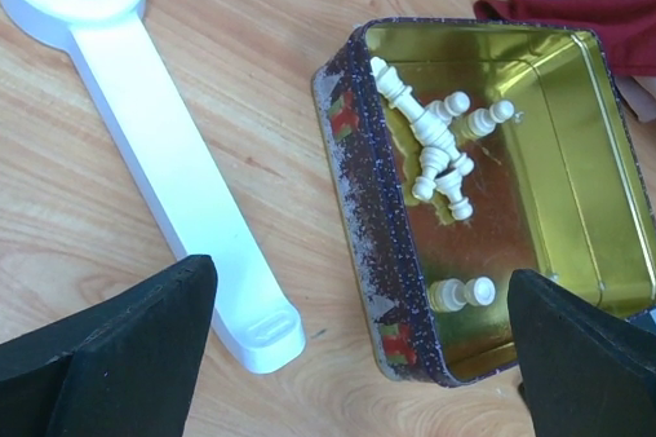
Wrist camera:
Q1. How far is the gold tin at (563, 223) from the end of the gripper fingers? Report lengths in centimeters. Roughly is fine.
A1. The gap between the jaw tips and the gold tin is about 24 centimeters.

